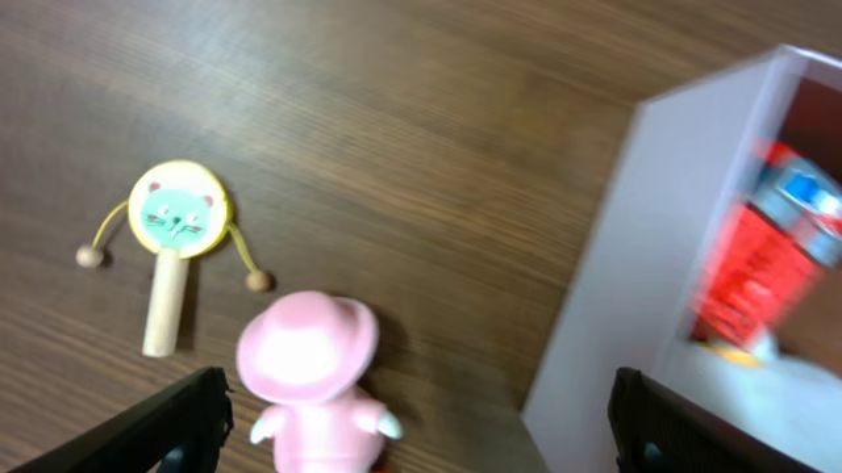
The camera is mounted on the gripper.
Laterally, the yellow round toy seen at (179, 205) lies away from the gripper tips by 0.125 meters to the left.
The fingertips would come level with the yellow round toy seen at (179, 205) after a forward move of 0.133 meters.
